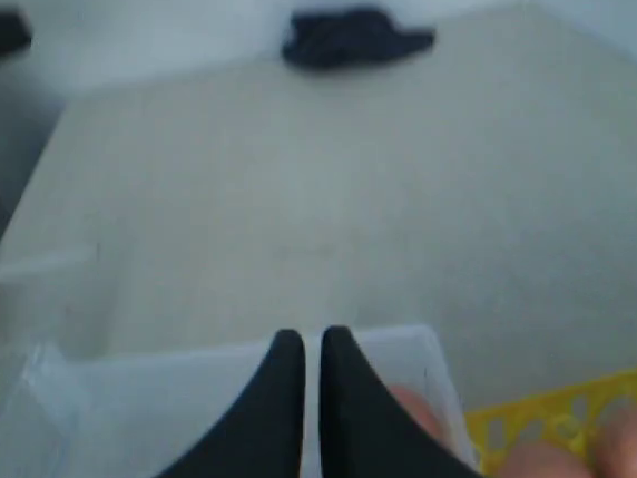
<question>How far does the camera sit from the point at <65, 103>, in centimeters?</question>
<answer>80.1 cm.</answer>
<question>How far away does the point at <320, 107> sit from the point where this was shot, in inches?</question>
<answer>25.6 in.</answer>
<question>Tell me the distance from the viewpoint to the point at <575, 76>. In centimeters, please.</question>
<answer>62.1 cm.</answer>
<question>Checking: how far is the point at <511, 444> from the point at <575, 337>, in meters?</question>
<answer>0.119 m.</answer>
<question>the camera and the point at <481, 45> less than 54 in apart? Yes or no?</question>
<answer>Yes.</answer>
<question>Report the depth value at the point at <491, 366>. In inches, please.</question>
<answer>13.8 in.</answer>
